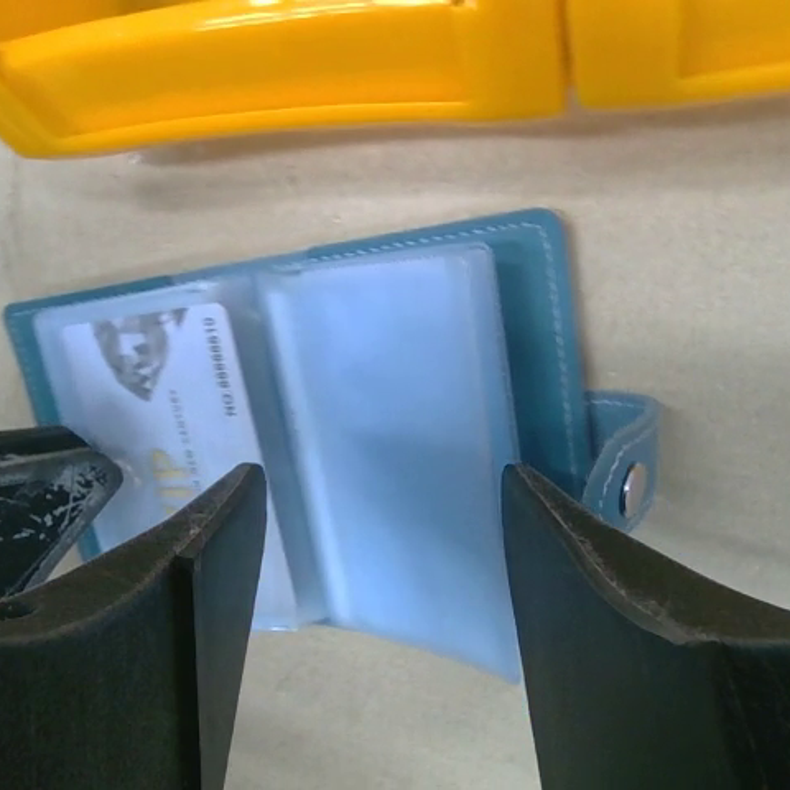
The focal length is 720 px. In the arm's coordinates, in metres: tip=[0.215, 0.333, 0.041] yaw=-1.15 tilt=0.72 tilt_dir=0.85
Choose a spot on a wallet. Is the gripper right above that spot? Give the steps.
Wallet: at (359, 362)
Where the gripper would land: (408, 455)
Error right in the picture: about -0.012 m
Error up in the picture: about 0.021 m
Picture right, in the arm's axes = (cos(yaw), sin(yaw)) = (cos(-1.15), sin(-1.15)) = (0.408, -0.913)
Picture up, in the arm's axes = (-sin(yaw), cos(yaw)) = (0.913, 0.408)
Move = error right * picture right + error up * picture up = -0.012 * (0.408, -0.913) + 0.021 * (0.913, 0.408) = (0.014, 0.020) m
Goal = tip + move = (0.215, 0.333) + (0.014, 0.020) = (0.229, 0.353) m
Length of the move = sqrt(0.014^2 + 0.020^2) = 0.024 m
Lined up (within 0.02 m)? 0.024 >= 0.02, so no
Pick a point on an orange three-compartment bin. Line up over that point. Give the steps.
Orange three-compartment bin: at (83, 74)
Where the gripper would land: (408, 455)
Error right in the picture: about -0.054 m
Error up in the picture: about 0.079 m
Picture right, in the arm's axes = (cos(yaw), sin(yaw)) = (cos(-1.15), sin(-1.15)) = (0.408, -0.913)
Picture up, in the arm's axes = (-sin(yaw), cos(yaw)) = (0.913, 0.408)
Move = error right * picture right + error up * picture up = -0.054 * (0.408, -0.913) + 0.079 * (0.913, 0.408) = (0.050, 0.082) m
Goal = tip + move = (0.215, 0.333) + (0.050, 0.082) = (0.265, 0.415) m
Length of the move = sqrt(0.050^2 + 0.082^2) = 0.096 m
Lined up before the move (within 0.02 m)? 0.096 >= 0.02, so no
